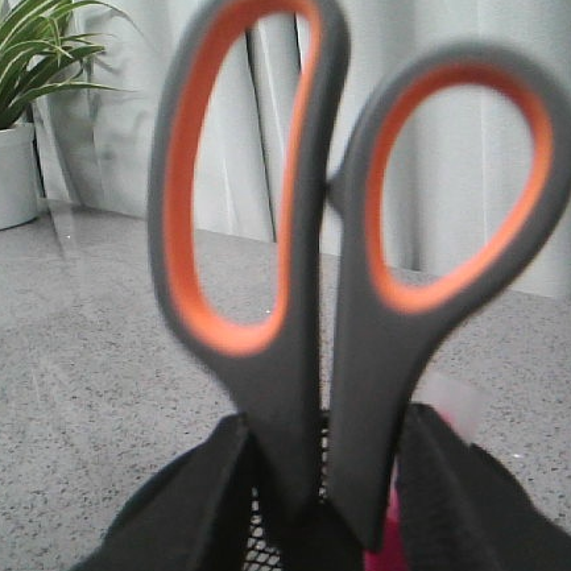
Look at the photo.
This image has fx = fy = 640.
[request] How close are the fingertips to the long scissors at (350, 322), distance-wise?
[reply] 31 millimeters.
